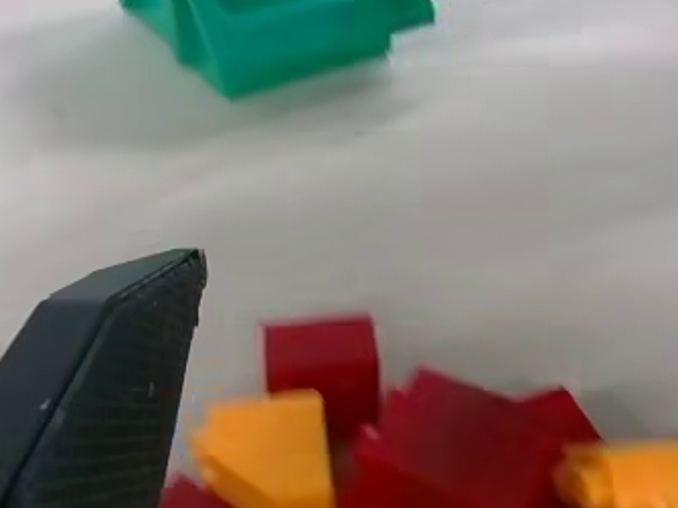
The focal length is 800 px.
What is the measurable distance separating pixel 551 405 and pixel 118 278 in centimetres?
14.1

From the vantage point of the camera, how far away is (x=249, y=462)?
18.8 cm

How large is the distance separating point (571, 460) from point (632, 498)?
0.65 inches

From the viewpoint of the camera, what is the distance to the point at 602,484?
0.562 ft

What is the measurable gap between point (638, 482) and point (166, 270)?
4.88 inches

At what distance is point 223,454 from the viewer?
19.1 centimetres

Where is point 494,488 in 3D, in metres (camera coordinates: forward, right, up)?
(0.170, 0.034, -0.050)

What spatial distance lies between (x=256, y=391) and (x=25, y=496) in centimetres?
17.5

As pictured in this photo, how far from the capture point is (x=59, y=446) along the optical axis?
0.214 ft

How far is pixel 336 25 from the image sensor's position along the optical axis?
1.234 feet

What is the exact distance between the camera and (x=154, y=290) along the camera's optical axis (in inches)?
3.46

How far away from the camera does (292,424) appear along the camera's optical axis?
0.639 ft

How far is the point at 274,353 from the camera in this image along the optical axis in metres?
0.215

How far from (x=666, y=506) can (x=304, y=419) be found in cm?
8.5

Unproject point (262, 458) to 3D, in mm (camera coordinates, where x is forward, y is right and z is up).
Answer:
(188, -17, -47)

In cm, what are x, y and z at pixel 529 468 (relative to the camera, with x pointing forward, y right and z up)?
(17.4, 4.2, -4.7)

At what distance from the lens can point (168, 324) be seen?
0.304 ft
